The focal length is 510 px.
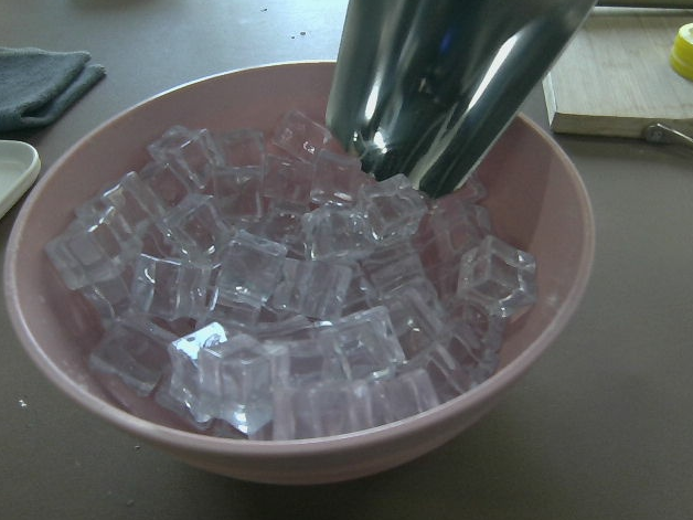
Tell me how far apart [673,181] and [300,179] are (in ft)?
0.793

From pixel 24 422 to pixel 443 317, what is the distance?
197 millimetres

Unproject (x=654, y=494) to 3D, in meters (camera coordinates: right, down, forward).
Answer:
(0.122, 0.092, 0.200)

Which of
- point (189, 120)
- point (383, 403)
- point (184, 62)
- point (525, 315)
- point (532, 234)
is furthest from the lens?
point (184, 62)

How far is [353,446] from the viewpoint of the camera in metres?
0.125

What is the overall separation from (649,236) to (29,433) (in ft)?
1.107

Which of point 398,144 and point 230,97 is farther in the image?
point 230,97

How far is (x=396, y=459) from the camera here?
15.1 centimetres

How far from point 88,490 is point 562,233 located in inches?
8.48

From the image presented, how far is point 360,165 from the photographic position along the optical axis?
247 mm

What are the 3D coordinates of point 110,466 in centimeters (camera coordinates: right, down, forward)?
(-10.1, 8.9, 22.0)

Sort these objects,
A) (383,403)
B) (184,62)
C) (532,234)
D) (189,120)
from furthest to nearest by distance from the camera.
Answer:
1. (184,62)
2. (189,120)
3. (532,234)
4. (383,403)

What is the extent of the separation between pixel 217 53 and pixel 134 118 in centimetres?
28.9

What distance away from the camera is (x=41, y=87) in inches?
17.22

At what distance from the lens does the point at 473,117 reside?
20.5 cm

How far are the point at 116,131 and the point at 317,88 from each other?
0.326 ft

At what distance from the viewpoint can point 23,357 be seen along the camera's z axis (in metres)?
0.261

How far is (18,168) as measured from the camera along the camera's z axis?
369mm

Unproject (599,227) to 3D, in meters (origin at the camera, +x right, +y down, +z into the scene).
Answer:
(0.149, -0.019, 0.302)

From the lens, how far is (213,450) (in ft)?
0.411

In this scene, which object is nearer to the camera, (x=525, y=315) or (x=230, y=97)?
(x=525, y=315)

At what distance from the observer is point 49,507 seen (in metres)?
0.209
